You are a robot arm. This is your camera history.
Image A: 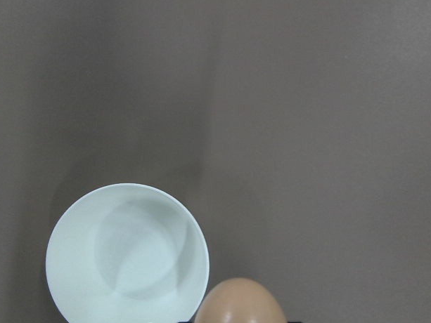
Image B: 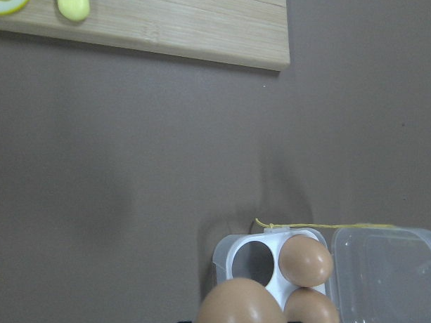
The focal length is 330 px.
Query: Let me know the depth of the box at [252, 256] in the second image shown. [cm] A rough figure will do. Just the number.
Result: 30
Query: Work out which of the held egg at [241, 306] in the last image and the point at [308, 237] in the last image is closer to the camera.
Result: held egg at [241, 306] in the last image
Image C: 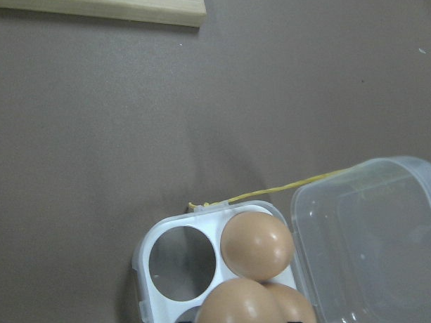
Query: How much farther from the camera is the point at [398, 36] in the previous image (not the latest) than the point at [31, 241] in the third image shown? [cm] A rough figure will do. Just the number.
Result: 26
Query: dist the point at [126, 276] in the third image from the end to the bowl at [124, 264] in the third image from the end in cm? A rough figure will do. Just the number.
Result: 1
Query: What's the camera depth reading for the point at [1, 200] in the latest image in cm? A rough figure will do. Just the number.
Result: 19
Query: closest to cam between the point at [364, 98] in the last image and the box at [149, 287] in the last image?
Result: box at [149, 287] in the last image
